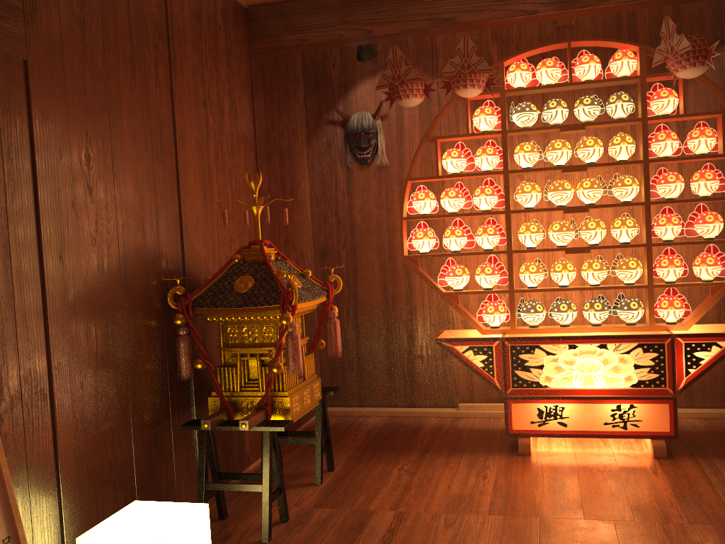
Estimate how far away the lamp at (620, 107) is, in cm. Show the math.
Edge pixels: (605, 106), (635, 106)
Real size: about 15.8 cm
Size in the image = 635 - 605 = 30 px
Focal length: about 630 px
Depth = focal length * real size / size in the image = 630 * 15.8 / 30 = 331.8 cm
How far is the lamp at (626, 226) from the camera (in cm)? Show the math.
Edge pixels: (614, 238), (634, 219)
Real size: about 14.9 cm
Size in the image = sqrt((634 - 614)^2 + (238 - 219)^2) = 28 px
Depth = focal length * real size / size in the image = 630 * 14.9 / 28 = 335.2 cm
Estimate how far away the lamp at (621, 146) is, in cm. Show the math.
Edge pixels: (621, 132), (621, 160)
Real size: about 15.5 cm
Size in the image = 160 - 132 = 28 px
Depth = focal length * real size / size in the image = 630 * 15.5 / 28 = 348.8 cm
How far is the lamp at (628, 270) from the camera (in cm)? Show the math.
Edge pixels: (613, 259), (639, 277)
Real size: about 17.2 cm
Size in the image = sqrt((639 - 613)^2 + (277 - 259)^2) = 32 px
Depth = focal length * real size / size in the image = 630 * 17.2 / 32 = 338.6 cm
